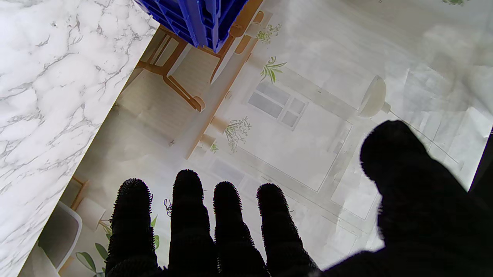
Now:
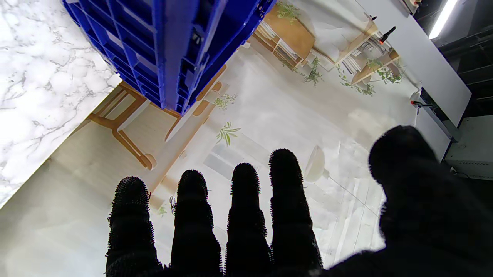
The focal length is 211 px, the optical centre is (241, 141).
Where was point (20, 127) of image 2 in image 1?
[86, 72]
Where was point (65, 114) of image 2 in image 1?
[119, 59]
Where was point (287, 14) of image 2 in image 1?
out of view
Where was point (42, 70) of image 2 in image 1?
[91, 13]
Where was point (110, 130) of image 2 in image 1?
[161, 77]
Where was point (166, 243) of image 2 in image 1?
[220, 174]
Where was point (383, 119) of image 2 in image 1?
[475, 36]
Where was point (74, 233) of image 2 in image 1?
[147, 165]
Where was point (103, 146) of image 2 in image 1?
[157, 91]
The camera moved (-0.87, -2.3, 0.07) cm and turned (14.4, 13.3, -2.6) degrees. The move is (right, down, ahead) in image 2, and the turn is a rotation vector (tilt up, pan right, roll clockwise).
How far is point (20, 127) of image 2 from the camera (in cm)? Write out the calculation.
Match in image 1: (86, 72)
Lens distortion: small
With the camera's turn undone = (86, 72) rotated by (-14.4, -13.3, 2.6) degrees = (10, 109)
Parallax in y = 109 - 127 = -18 px
Pixels from centre = 109 - 141 = -32 px
Depth = (focal length · move down - pixels from centre · move ahead) / parallax = (211 · (-2.3) - (-32) · 0.07) / (-18) = (-485.3 - (-2.24)) / (-18) = -483.06 / (-18) = 26.8 cm
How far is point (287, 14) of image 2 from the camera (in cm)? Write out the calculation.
Match in image 1: out of view, so can't triangulate
Depth by eye ≈ 95.2 cm
